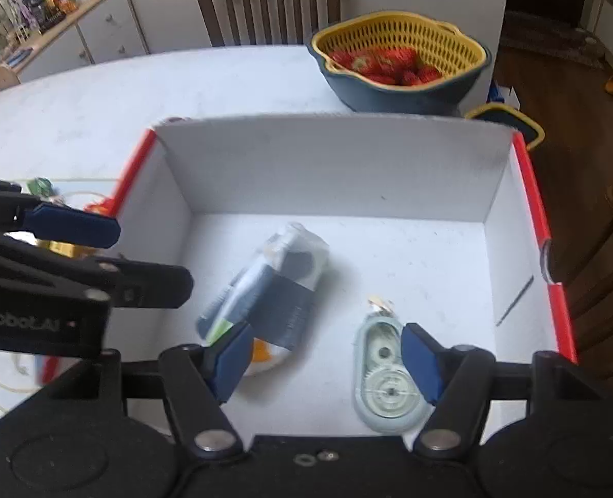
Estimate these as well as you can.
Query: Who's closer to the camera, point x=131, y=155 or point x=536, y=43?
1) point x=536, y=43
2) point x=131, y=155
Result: 2
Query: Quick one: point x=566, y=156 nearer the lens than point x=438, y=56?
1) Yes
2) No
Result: 2
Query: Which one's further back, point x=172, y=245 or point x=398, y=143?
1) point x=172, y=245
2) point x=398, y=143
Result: 1
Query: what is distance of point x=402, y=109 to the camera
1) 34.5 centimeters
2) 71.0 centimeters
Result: 1
